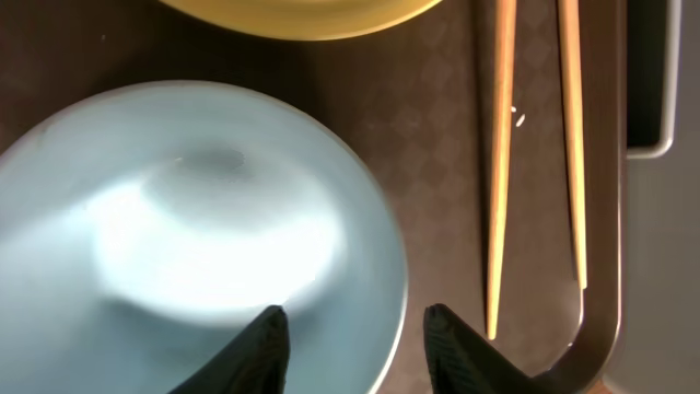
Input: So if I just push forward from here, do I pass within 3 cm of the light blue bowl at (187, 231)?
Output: Nope.
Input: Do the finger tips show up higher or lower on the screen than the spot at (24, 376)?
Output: Higher.
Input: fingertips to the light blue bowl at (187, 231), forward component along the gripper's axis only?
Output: 0.044 m.
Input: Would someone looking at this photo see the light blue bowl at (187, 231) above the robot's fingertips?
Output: Yep.
